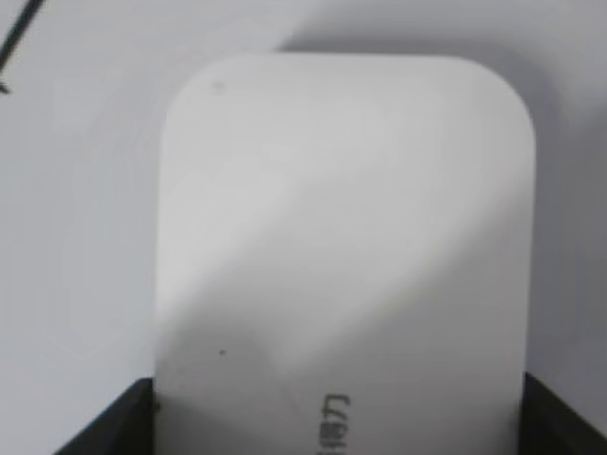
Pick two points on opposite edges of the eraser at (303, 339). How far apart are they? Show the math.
Physical size ≈ 5.9 cm
Edge pixels: (156, 334), (525, 349)
Apparent size = sqrt((525 - 156)^2 + (349 - 334)^2) = 369 px
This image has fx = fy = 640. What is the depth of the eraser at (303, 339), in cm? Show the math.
Depth = focal length * physical size / apparent size = 640 * 5.9 / 369 = 10.2 cm
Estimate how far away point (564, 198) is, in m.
0.139
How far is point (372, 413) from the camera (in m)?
0.101
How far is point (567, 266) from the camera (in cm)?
14.1
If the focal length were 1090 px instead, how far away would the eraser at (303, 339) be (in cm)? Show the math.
Depth = focal length * physical size / apparent size = 1090 * 5.9 / 369 = 17.4 cm
